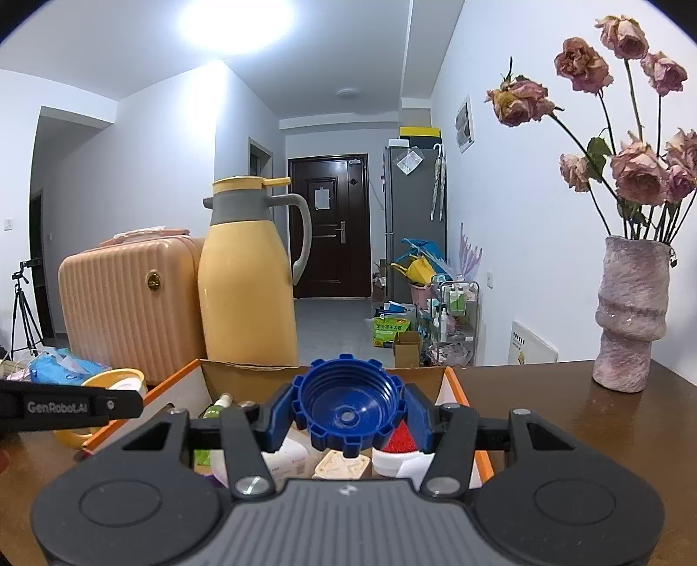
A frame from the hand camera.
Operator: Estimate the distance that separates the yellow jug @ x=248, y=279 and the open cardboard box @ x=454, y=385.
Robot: 28.0 cm.
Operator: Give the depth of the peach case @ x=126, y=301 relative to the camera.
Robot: 40.6 cm.
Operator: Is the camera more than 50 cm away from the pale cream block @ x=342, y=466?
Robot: No.
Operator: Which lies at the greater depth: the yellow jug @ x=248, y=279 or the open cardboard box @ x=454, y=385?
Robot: The yellow jug.
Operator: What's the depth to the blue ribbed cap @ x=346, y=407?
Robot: 13.8 cm.
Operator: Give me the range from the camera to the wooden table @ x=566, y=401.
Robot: 38.2 cm.
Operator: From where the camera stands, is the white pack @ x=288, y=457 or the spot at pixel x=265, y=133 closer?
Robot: The white pack @ x=288, y=457.
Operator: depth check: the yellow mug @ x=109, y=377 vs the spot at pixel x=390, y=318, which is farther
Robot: The spot at pixel x=390, y=318.
